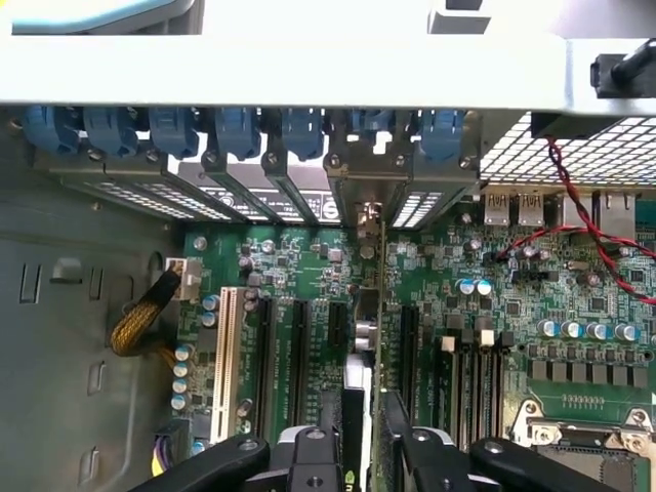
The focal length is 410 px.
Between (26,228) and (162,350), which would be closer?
(26,228)

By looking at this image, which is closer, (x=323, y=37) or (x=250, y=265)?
(x=323, y=37)

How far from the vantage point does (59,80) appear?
0.09m

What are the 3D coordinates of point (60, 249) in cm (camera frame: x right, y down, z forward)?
(-10.3, 0.0, 15.5)

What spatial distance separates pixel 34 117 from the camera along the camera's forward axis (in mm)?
122

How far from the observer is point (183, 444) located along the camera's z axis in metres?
0.23

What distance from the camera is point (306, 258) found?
23.8cm

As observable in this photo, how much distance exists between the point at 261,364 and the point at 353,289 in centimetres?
6.8

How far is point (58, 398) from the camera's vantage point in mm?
157

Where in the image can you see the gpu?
(381, 308)

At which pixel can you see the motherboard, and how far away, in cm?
(513,297), 22.7 cm

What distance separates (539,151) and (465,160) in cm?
4.9

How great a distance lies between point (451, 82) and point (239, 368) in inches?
7.72

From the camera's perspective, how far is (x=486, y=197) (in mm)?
215

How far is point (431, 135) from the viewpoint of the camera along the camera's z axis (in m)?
0.12

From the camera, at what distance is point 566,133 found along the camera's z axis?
0.10m

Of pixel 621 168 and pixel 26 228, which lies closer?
pixel 26 228

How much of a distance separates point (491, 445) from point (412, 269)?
143 mm

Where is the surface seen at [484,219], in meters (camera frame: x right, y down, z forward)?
(0.085, -0.017, 0.218)
